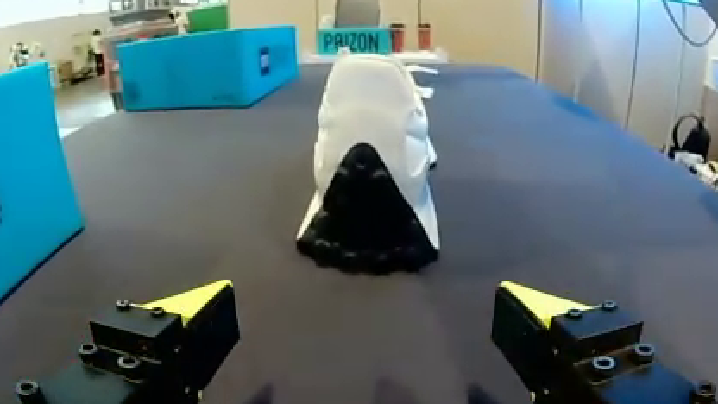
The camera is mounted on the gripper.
Panning a tight window horizontally from the shoebox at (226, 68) toward the white shoe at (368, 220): is that a pan to the left or right?
[A] left [B] right
Answer: [B]
Suppose someone stood far beyond both objects, looking straight back toward the camera. Which would be farther from them, the shoebox or the white shoe?
[A] the white shoe [B] the shoebox
Answer: [A]
Suppose we store range-from-camera for the white shoe and the shoebox. Which gets the minimum of the two ranges, the white shoe or the shoebox?
[A] the white shoe [B] the shoebox
Answer: [A]
After an up-down flip of the picture, where would the white shoe sit relative to the shoebox: right or left?
[A] right [B] left
Answer: [A]
Pushing a blind up over this picture from the bottom, which disappears first: the shoebox or the white shoe?
[A] the shoebox [B] the white shoe
Answer: [B]
